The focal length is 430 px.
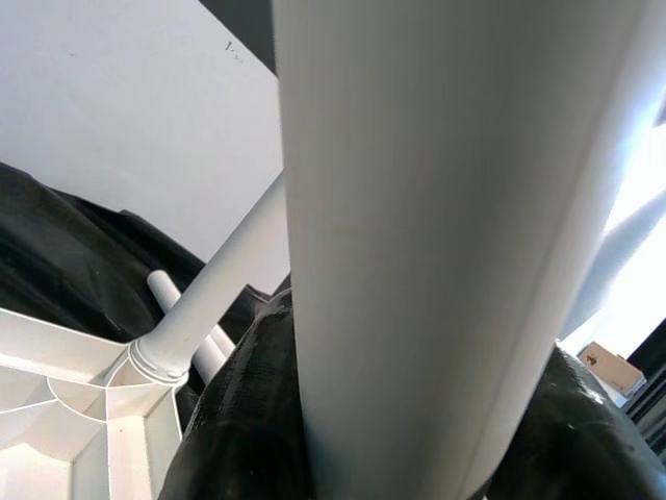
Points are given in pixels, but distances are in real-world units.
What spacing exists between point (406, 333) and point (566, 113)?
3.3 centimetres

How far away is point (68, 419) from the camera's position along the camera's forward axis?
266mm

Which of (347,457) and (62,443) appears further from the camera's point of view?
(62,443)

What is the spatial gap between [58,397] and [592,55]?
1.104 ft

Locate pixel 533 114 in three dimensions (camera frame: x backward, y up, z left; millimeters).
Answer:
(-45, 14, -21)

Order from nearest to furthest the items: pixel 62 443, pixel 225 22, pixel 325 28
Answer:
pixel 325 28
pixel 62 443
pixel 225 22

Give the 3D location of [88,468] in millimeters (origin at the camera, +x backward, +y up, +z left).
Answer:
(-266, -140, 156)

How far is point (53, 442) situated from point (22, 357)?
91 mm

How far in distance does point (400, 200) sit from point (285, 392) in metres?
0.031

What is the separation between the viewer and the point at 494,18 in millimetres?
41

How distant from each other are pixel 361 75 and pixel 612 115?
27 millimetres

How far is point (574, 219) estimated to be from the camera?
49 mm

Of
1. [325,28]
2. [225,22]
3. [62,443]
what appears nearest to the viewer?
[325,28]

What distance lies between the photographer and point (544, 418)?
6.1 cm

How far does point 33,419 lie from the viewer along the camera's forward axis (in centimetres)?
25.5

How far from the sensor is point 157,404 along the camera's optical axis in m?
0.354

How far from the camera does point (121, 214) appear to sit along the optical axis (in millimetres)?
662

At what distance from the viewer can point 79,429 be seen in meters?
0.270

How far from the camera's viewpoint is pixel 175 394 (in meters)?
0.370

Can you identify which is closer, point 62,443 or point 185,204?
point 62,443

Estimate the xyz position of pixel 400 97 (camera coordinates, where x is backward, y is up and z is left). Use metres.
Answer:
(-0.046, 0.016, -0.007)

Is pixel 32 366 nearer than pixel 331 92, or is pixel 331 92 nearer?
pixel 331 92
